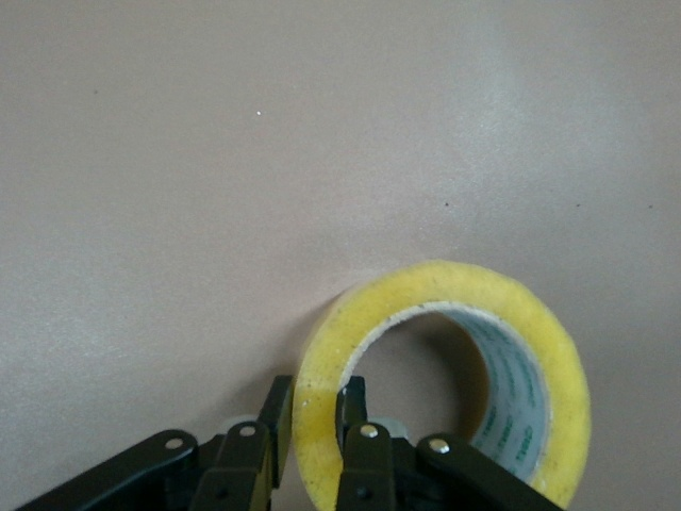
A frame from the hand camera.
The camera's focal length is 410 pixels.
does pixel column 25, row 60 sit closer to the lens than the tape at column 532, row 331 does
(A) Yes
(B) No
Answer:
(B)
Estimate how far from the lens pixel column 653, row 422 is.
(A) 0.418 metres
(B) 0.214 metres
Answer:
(B)
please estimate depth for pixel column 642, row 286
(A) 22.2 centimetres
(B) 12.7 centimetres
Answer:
(A)
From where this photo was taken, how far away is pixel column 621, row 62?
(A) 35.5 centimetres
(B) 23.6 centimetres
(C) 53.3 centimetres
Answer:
(B)
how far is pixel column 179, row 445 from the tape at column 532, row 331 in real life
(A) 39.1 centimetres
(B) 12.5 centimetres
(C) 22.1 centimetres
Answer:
(B)
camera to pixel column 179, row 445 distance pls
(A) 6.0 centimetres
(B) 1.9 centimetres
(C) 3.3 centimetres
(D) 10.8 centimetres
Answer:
(D)
